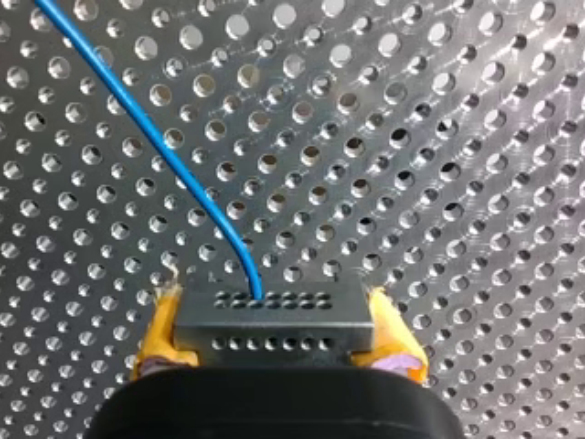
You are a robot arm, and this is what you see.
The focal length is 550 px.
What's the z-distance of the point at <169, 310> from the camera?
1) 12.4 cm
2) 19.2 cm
1
